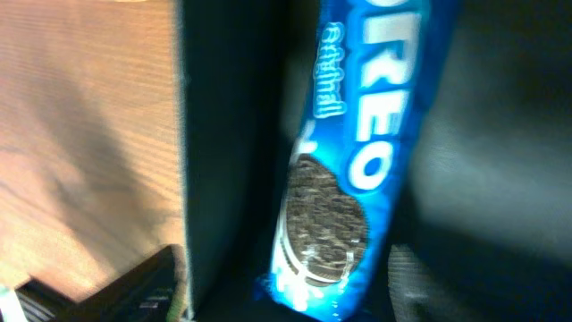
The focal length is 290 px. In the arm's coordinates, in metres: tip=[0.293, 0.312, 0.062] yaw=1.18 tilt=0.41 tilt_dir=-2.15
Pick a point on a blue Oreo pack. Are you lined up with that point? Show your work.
Blue Oreo pack: at (384, 37)
Spot straight below the gripper: (300, 237)
Gap right in the picture ≈ 0.020 m
Gap up in the picture ≈ 0.070 m
Picture right, in the arm's axes = (cos(yaw), sin(yaw)) = (cos(1.18), sin(1.18)) = (0.381, 0.925)
Picture up, in the arm's axes = (-sin(yaw), cos(yaw)) = (-0.925, 0.381)
Move = gap right · picture right + gap up · picture up = 0.020 · (0.381, 0.925) + 0.070 · (-0.925, 0.381) = (-0.057, 0.045) m
New position = tip + move = (0.293, 0.312) + (-0.057, 0.045) = (0.236, 0.357) m
Length of the move = √((-0.057)² + 0.045²) = 0.073 m
Lined up (within 0.02 m)? 0.073 ≥ 0.02, so no
